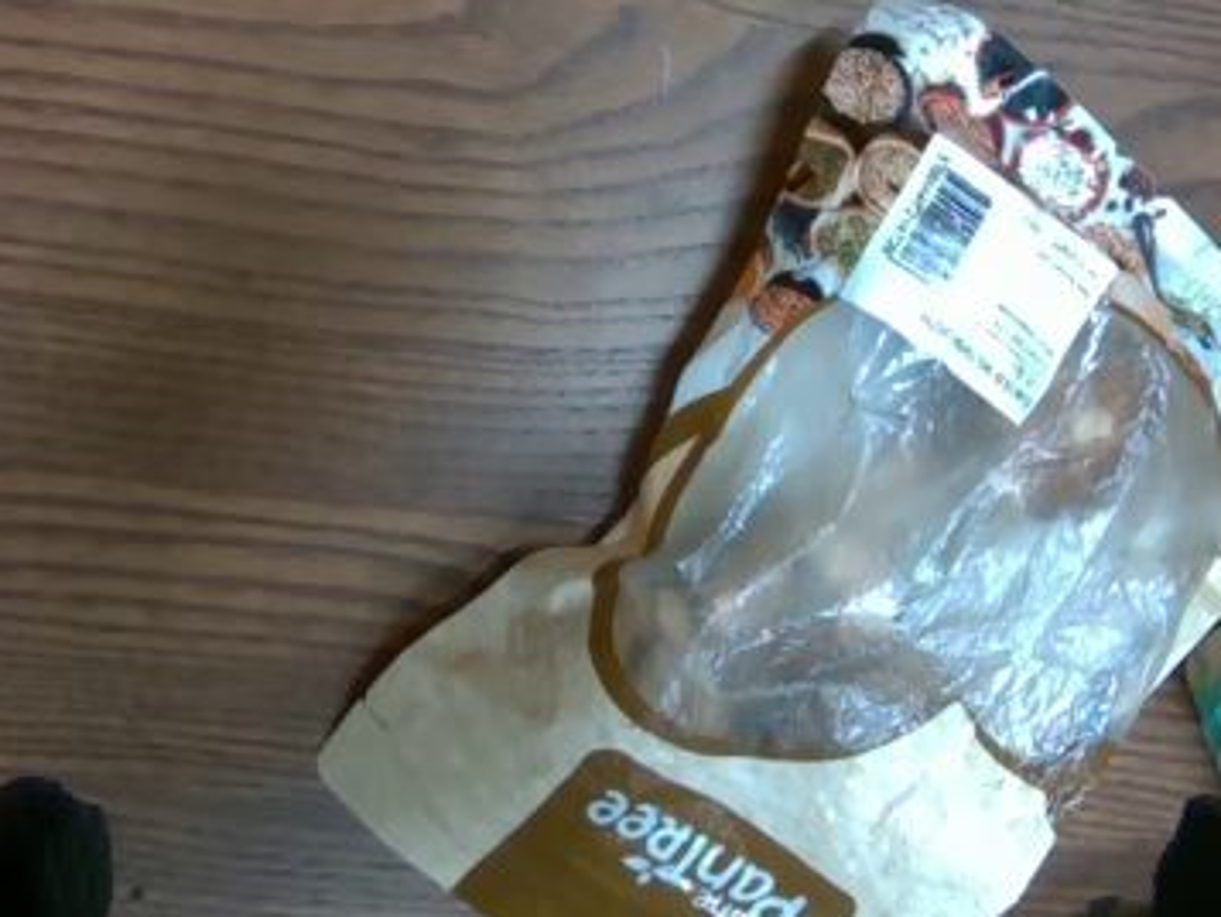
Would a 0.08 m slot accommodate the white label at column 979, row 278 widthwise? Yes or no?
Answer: Yes
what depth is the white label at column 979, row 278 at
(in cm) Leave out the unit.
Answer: 21.6
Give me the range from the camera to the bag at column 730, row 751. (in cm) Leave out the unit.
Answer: 22.1
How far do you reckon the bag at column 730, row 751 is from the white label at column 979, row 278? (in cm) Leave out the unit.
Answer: 10.5
